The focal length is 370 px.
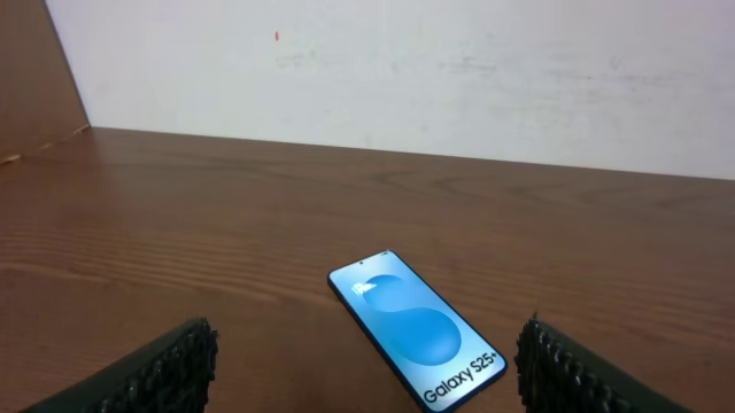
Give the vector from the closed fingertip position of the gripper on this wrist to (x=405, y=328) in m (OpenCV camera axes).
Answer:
(0.029, 0.062, 0.200)

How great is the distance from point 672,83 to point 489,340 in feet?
1.60

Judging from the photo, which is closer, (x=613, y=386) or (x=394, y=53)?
(x=613, y=386)

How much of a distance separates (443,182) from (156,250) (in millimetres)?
361

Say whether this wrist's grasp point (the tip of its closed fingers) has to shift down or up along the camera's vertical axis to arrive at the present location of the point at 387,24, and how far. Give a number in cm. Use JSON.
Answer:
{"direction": "up", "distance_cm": 28.7}

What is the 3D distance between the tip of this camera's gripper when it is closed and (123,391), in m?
0.05

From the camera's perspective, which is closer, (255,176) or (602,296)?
(602,296)

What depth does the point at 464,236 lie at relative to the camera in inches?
16.40

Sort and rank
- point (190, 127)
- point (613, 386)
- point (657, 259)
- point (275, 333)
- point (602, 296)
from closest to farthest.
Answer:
point (613, 386)
point (275, 333)
point (602, 296)
point (657, 259)
point (190, 127)

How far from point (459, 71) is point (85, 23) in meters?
0.56

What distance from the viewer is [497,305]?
33.0 cm

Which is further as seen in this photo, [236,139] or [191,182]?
[236,139]

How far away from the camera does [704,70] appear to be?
0.51m

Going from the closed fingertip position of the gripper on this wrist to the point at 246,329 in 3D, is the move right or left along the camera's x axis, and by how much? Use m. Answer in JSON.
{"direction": "left", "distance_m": 0.097}

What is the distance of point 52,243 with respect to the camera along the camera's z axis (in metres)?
0.37

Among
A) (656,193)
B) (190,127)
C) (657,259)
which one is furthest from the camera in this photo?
(190,127)

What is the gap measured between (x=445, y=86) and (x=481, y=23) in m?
0.10

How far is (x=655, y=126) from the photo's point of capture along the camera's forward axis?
0.55m

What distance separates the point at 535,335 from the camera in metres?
0.09

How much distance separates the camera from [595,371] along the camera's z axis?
0.07 m

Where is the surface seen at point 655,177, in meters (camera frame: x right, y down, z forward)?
(0.444, -0.047, 0.576)

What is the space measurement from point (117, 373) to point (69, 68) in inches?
28.40

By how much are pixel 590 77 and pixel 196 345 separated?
0.60m

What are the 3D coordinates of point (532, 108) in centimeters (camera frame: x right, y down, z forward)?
(24.1, -14.7, 55.3)

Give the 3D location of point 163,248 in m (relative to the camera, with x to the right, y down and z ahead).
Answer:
(-0.207, 0.041, 0.372)

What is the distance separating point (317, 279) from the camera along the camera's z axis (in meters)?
0.35

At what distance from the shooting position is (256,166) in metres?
0.54
